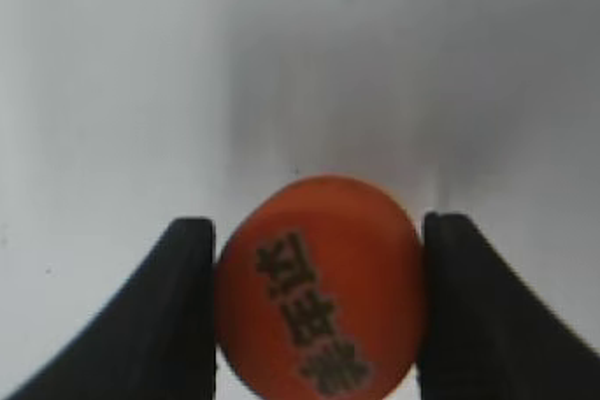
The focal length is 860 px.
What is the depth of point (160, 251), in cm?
10.5
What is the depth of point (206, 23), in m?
0.133
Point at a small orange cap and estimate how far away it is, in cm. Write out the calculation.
Pixel: (318, 318)
Edge pixels: (216, 297), (423, 297)
Apparent size = 423 - 216 = 207 px
Real size ≈ 2.6 cm
Depth = focal length * real size / apparent size = 860 * 2.6 / 207 = 10.8 cm
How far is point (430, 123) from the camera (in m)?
0.132
